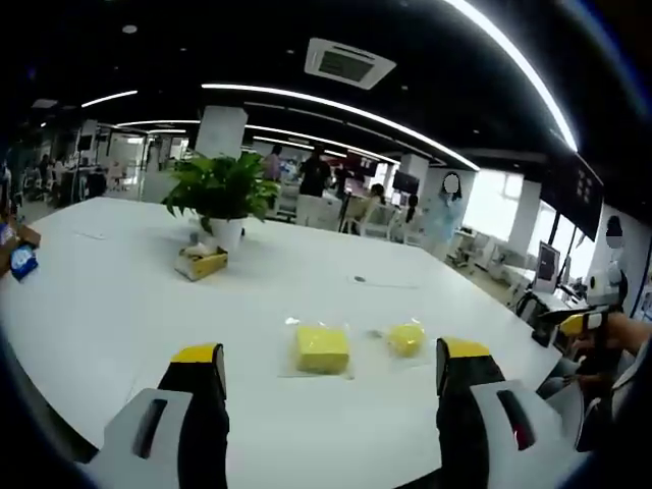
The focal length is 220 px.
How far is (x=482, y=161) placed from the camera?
14.385 feet

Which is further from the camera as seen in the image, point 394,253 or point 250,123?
point 250,123

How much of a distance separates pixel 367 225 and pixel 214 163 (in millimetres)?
2570

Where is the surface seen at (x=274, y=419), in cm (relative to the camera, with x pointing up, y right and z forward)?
(-23.3, -7.4, 21.1)

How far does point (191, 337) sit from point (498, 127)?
445.5 cm

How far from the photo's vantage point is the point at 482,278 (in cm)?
380.6

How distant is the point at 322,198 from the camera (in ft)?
10.17

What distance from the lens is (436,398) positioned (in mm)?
278

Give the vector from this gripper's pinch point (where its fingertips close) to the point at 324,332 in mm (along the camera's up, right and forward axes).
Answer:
(-108, -7, 242)

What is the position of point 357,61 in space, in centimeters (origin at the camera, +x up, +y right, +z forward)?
(205.2, 30.5, 176.7)

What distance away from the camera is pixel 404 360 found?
0.38 meters

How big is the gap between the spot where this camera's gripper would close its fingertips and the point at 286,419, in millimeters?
214

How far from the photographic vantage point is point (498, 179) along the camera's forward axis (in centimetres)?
413.1

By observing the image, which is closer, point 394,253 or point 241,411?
point 241,411

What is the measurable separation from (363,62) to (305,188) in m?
1.89

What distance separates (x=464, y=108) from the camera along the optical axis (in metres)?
2.49

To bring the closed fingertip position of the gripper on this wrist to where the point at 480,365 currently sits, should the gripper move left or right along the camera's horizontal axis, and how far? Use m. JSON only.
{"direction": "right", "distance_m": 0.069}

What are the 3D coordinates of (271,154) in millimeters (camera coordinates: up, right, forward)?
(2130, -1383, 4678)

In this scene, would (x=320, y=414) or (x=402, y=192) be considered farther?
(x=402, y=192)

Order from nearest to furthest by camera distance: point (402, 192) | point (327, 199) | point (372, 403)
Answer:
point (372, 403) < point (327, 199) < point (402, 192)

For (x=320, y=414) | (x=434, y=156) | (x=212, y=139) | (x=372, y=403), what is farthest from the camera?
(x=434, y=156)

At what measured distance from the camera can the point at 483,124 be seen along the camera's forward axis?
267.5 cm

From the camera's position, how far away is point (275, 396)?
24.8 cm

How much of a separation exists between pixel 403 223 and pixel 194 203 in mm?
3206

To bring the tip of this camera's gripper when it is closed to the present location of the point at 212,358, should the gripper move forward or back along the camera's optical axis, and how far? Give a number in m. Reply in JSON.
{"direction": "back", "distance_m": 0.044}

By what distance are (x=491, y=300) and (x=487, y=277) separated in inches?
166.78

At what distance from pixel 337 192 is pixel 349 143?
3.11 m
